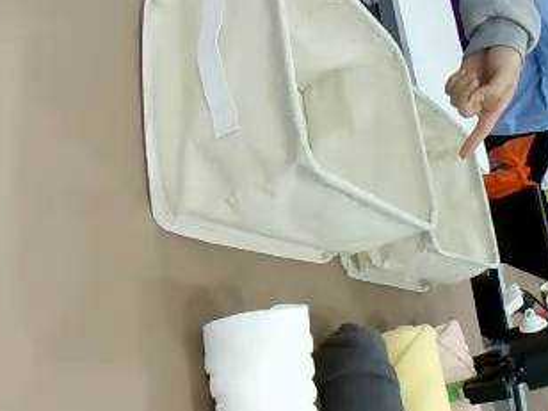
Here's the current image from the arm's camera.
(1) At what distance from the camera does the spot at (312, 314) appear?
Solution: 65.4 cm.
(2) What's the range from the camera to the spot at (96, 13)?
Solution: 48.7 cm.
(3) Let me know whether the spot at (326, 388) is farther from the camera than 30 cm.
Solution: Yes.
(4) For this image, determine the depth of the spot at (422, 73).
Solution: 135.2 cm.
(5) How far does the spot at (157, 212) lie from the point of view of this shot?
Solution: 48.7 cm.
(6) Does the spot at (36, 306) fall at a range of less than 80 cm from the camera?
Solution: Yes.
